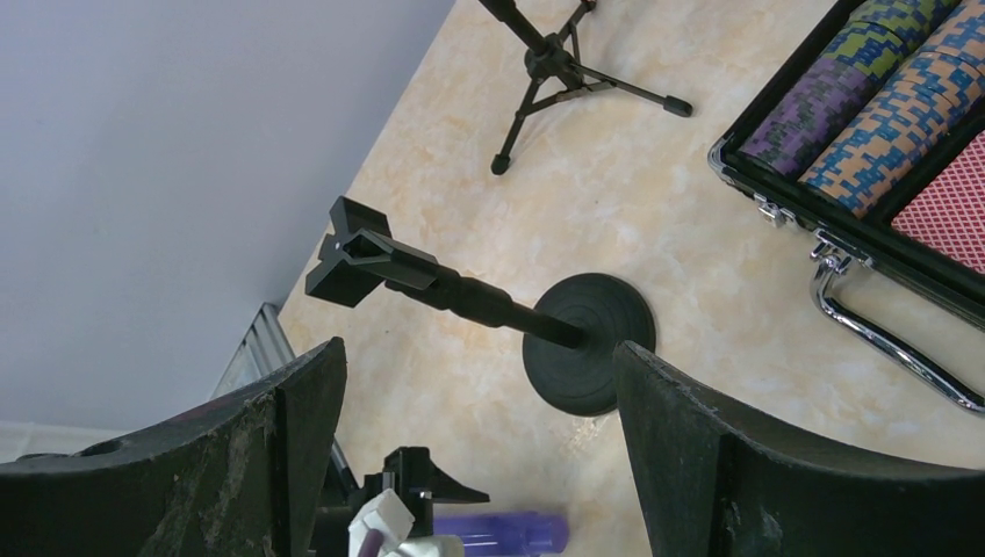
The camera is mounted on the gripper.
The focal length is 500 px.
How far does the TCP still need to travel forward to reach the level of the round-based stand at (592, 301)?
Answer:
about 15.5cm
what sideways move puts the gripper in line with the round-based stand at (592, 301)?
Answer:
right: 8.1cm
